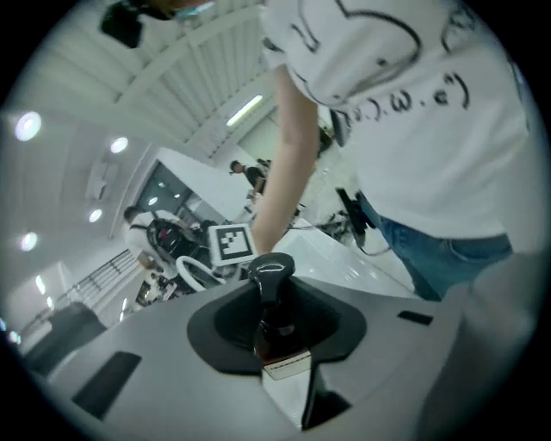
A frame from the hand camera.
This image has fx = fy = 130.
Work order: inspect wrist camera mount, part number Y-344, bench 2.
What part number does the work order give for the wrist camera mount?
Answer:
Y-344
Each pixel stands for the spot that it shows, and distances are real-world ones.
Distance, pixel (210, 138) to pixel (345, 294)?
Answer:
roughly 4.24 m
Any idea how far pixel (249, 128) is from the point at pixel (273, 320)?
Answer:
roughly 5.47 m
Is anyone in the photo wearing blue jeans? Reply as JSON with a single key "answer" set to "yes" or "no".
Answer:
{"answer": "yes"}
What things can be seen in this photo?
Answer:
A person in a white printed T-shirt, other people in the background, a square black-and-white marker, ceiling lights, a railing and a glossy black object in front of the camera.
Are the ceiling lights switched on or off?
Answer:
Switched on
